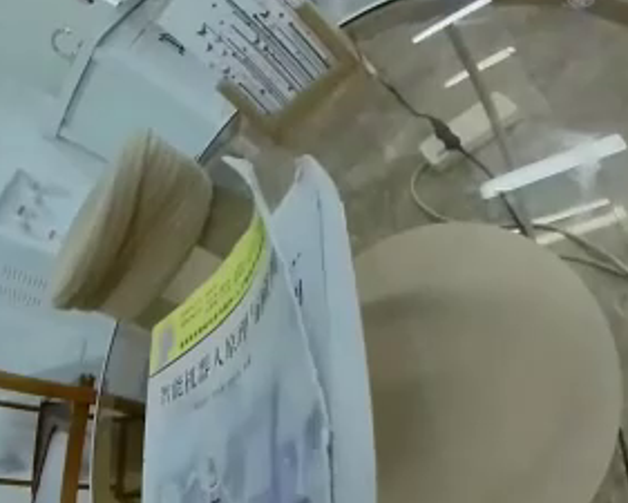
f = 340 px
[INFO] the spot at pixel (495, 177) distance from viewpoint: 68.0 cm
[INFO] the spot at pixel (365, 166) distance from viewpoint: 97.0 cm
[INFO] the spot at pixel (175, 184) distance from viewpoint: 30.2 cm
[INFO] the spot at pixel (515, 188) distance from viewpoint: 63.7 cm
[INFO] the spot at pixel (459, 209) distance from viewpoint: 70.6 cm
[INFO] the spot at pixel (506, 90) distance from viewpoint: 76.4 cm
